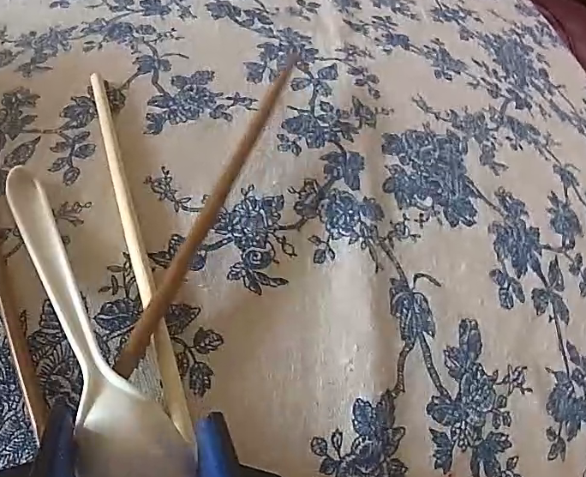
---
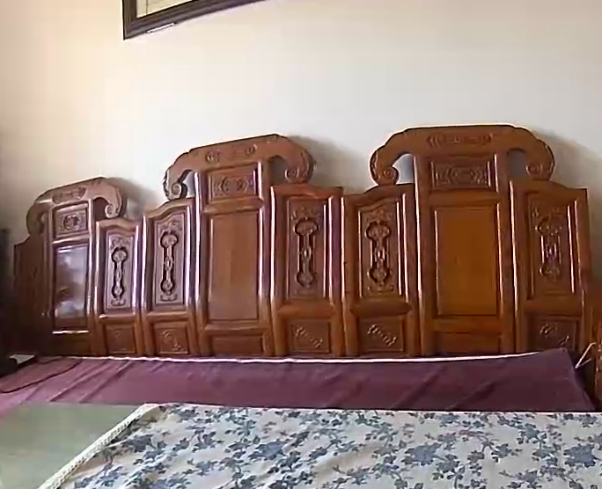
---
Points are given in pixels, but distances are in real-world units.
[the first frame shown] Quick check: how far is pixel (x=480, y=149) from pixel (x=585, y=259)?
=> About 0.076 meters, straight-line.
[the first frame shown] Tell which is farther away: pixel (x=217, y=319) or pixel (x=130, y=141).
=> Pixel (x=130, y=141).
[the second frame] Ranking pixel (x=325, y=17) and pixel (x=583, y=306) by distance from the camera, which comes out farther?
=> Pixel (x=325, y=17) is the more distant one.
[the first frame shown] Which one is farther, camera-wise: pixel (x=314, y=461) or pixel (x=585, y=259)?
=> Pixel (x=585, y=259) sits farther back.
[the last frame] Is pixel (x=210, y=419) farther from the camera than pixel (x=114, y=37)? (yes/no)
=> No.
